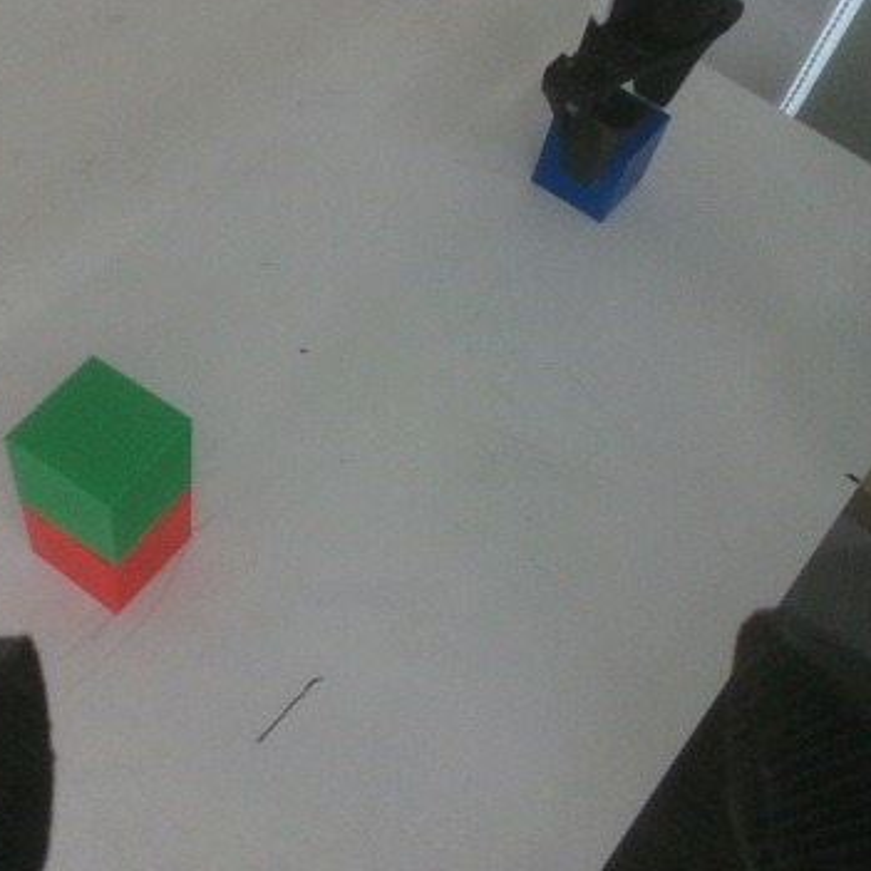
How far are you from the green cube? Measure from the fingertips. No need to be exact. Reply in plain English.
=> Distance is 32 cm.
